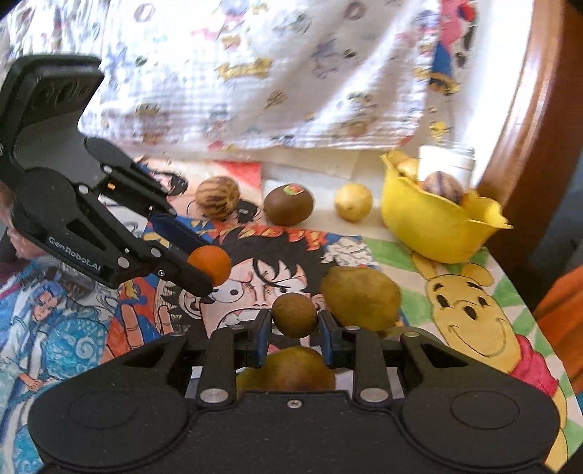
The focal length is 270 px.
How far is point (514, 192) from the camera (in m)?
0.344
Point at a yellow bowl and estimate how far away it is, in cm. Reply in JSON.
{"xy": [444, 231], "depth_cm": 29.4}
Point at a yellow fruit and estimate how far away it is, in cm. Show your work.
Pixel: (353, 201)
Edge pixels: (334, 202), (372, 202)
Apparent size = 372 − 334 = 38 px
True size ≈ 5.4 cm
Distance = focal length × true size ÷ apparent size = 270 × 5.4 ÷ 38 = 38.4 cm
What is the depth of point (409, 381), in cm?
7.1
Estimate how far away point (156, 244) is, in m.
0.155
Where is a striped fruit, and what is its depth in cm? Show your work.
Pixel: (217, 194)
Edge pixels: (199, 208), (238, 186)
Apparent size = √((238 − 199)² + (208 − 186)²) = 45 px
True size ≈ 5.1 cm
Distance = focal length × true size ÷ apparent size = 270 × 5.1 ÷ 45 = 30.6 cm
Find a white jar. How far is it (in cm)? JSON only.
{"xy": [452, 158], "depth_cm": 28.3}
